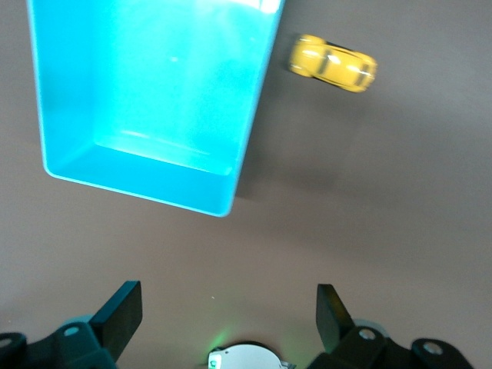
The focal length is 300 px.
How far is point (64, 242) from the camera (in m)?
0.556
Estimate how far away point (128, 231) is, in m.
0.536
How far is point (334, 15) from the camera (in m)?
0.366
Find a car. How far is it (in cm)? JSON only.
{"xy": [334, 64], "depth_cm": 36.2}
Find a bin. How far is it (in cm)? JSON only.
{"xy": [146, 166], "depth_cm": 44.5}
